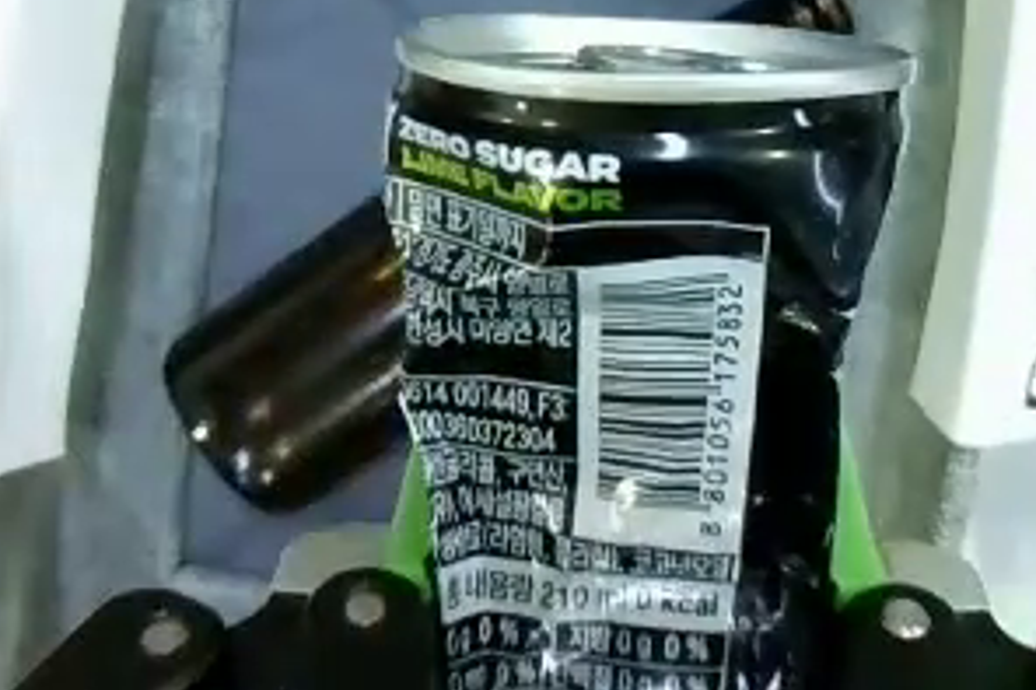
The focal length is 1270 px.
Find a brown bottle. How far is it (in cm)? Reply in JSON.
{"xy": [288, 376], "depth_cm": 29.8}
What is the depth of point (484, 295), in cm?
10.8
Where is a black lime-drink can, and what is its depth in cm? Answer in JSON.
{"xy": [638, 208], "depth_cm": 10.4}
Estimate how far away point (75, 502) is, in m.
0.309
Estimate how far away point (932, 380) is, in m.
0.265
